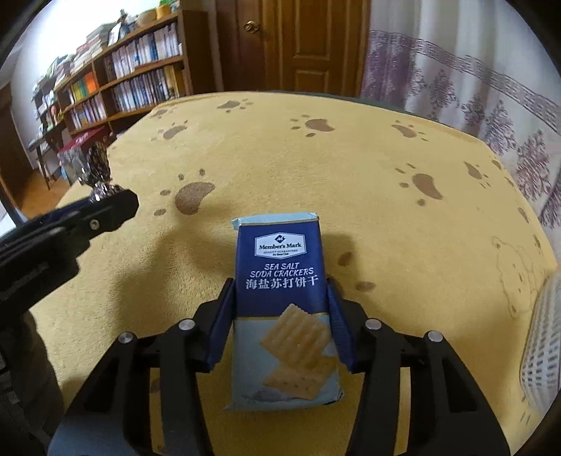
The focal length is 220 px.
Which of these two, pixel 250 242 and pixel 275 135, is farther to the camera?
pixel 275 135

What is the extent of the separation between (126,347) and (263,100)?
1.303ft

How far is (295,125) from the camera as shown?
0.271 meters

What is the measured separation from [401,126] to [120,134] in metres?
1.684

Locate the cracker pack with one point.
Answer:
[280, 280]

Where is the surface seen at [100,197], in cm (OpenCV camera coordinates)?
(-11.5, -2.1, 10.3)

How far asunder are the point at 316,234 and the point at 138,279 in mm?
136

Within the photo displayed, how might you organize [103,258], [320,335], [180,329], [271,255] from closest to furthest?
[180,329]
[320,335]
[271,255]
[103,258]

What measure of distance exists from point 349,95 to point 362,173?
103.4cm

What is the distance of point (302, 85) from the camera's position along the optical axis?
3.183 ft

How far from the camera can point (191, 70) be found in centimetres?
78.4

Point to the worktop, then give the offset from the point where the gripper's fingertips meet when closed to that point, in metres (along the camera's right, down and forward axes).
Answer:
[385, 210], offset (0.094, -0.054, 0.046)

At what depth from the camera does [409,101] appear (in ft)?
1.548

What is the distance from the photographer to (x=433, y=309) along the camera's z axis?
11.8 centimetres

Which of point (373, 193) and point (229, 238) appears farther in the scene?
point (373, 193)

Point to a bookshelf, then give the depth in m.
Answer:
(122, 77), 0.805 m

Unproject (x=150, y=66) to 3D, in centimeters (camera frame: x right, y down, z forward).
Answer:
(-69.9, -89.7, 76.4)

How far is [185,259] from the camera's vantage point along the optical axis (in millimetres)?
150

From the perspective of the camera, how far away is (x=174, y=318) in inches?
4.80

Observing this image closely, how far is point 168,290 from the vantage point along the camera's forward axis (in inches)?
5.28
